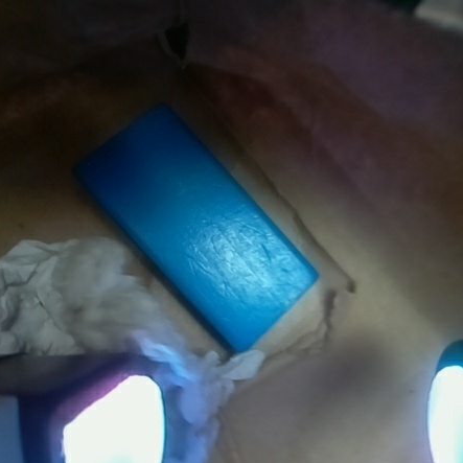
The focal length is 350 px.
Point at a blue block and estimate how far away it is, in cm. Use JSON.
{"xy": [158, 182], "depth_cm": 8.9}
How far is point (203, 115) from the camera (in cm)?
10.3
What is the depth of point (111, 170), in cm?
8.7
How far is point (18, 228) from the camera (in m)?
0.092
